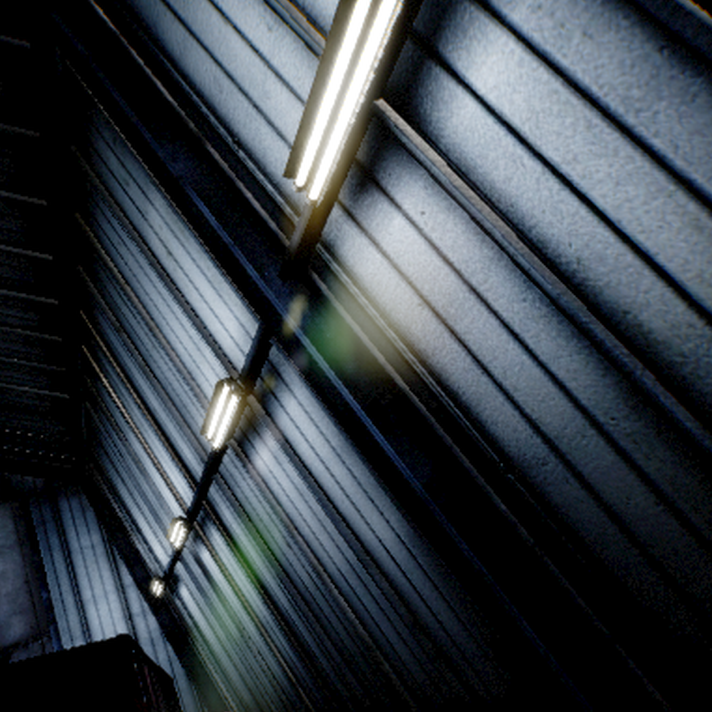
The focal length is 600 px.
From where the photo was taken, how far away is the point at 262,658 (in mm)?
12535

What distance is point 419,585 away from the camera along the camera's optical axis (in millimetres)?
6499

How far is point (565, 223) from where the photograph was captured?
3.67 meters

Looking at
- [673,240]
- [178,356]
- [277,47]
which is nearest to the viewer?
[673,240]

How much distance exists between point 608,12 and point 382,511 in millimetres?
4810

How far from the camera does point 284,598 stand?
9905 millimetres

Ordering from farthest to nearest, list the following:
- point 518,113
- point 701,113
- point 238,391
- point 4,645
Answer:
point 4,645 > point 238,391 > point 518,113 > point 701,113

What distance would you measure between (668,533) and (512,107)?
2.79 meters

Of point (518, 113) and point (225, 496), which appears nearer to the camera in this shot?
point (518, 113)

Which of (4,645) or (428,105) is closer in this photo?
(428,105)

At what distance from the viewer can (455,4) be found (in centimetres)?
361

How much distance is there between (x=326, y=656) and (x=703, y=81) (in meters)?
9.23

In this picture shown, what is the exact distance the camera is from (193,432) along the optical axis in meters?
10.00

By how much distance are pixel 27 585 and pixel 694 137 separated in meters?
19.7

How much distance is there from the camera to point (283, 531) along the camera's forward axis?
28.8 feet

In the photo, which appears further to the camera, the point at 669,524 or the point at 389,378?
the point at 389,378

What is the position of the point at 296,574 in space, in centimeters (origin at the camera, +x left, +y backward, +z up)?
(97, -907, -339)

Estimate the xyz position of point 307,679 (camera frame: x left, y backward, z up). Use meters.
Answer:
(0.95, -10.75, -5.95)

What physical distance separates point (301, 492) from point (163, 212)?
13.2ft

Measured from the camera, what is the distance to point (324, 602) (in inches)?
342

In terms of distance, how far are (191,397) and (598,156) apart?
24.2 ft

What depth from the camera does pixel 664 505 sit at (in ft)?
13.0

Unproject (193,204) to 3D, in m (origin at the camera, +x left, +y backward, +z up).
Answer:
(1.58, -5.59, 1.43)
